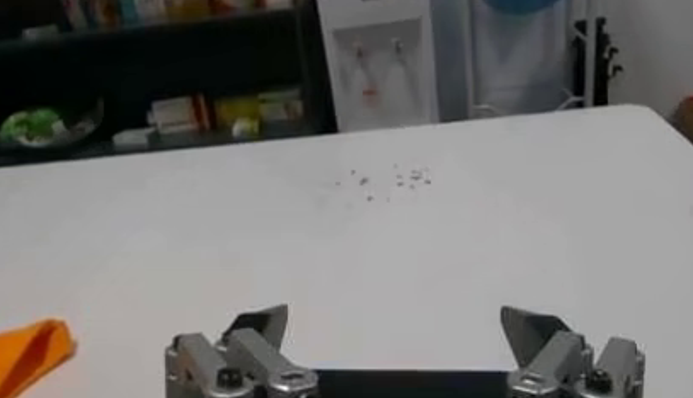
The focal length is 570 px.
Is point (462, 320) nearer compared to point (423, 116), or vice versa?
point (462, 320)

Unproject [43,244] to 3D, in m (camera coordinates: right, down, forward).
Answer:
(-0.310, 0.046, 0.588)

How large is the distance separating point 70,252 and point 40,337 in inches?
6.24

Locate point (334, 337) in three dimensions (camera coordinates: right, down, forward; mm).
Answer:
(-8, 94, 387)

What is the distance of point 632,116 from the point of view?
641 millimetres

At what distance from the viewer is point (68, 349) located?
416mm

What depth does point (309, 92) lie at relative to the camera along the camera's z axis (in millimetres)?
1647

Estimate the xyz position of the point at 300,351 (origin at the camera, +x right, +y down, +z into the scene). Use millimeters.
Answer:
(-30, 102, 380)

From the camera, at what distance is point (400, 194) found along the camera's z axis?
55.8cm

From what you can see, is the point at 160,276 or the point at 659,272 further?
the point at 160,276

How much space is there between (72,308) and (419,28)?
122.6 centimetres

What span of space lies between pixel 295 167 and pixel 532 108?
144.6 cm

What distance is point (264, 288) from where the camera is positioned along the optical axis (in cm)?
45.3

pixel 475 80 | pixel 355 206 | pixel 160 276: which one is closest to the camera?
pixel 160 276

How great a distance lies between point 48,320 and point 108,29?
58.47 inches

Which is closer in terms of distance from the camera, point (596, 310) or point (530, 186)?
point (596, 310)

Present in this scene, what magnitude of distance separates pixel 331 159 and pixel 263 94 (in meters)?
1.273

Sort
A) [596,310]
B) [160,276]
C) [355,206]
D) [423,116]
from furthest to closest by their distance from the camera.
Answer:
1. [423,116]
2. [355,206]
3. [160,276]
4. [596,310]

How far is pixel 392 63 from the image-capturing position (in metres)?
1.545

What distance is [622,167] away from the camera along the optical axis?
53.5 centimetres

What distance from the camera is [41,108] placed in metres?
2.089

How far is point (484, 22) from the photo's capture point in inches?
70.97

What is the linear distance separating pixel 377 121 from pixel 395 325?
1283 millimetres
